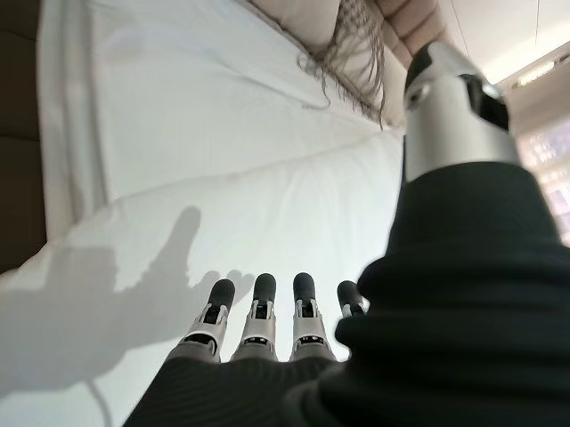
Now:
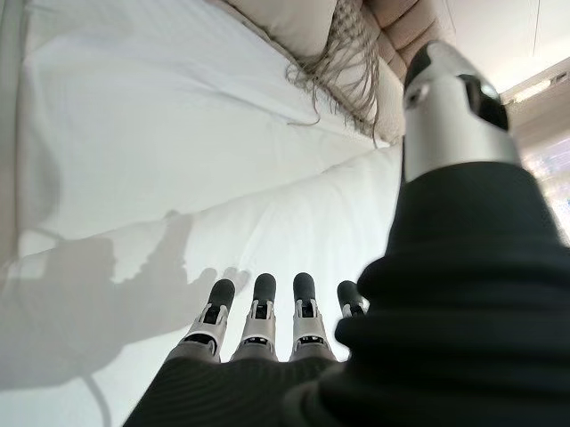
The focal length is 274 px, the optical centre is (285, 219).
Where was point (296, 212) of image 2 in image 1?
[320, 174]
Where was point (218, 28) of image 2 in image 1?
[237, 20]
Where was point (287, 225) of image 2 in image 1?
[313, 183]
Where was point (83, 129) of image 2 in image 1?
[142, 106]
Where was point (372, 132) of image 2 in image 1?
[379, 117]
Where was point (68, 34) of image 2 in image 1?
[121, 27]
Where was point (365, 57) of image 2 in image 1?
[371, 44]
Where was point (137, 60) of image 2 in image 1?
[176, 49]
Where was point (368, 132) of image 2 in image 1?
[375, 117]
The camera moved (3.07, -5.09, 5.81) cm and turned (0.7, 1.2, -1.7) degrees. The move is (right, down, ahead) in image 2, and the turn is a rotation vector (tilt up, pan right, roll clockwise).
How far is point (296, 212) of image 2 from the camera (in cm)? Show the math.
Match in image 1: (320, 174)
Lens distortion: small
Corrected for the turn = (320, 174) rotated by (-0.7, -1.2, 1.7) degrees = (315, 179)
Shift in y = 179 − 212 = -33 px
Pixels from centre = 179 − 219 = -40 px
Depth = (focal length × move down − pixels from centre × move ahead) ÷ shift = (274 × (-5.09) − (-40) × 5.81) ÷ (-33) = (-1394.66 − (-232.4)) ÷ (-33) = -1162.26 ÷ (-33) = 35.2 cm
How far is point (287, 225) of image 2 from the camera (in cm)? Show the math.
Match in image 1: (313, 183)
Lens distortion: small
Corrected for the turn = (313, 183) rotated by (-0.7, -1.2, 1.7) degrees = (308, 187)
Shift in y = 187 − 225 = -38 px
Pixels from centre = 187 − 219 = -32 px
Depth = (focal length × move down − pixels from centre × move ahead) ÷ shift = (274 × (-5.09) − (-32) × 5.81) ÷ (-38) = (-1394.66 − (-185.92)) ÷ (-38) = -1208.74 ÷ (-38) = 31.8 cm
